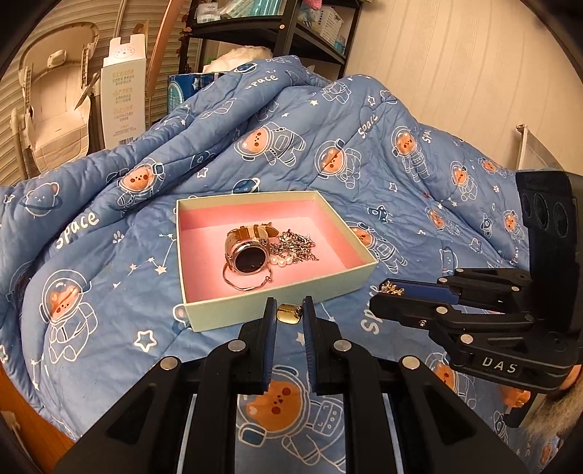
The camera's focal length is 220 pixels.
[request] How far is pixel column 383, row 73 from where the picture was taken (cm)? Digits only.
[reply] 94.8
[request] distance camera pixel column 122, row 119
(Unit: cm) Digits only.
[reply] 35.6
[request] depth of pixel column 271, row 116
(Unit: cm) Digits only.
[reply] 39.5
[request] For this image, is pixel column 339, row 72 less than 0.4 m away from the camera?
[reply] No.
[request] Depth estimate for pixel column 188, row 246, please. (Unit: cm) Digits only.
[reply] 25.6
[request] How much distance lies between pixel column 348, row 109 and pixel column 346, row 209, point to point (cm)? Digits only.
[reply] 19.7
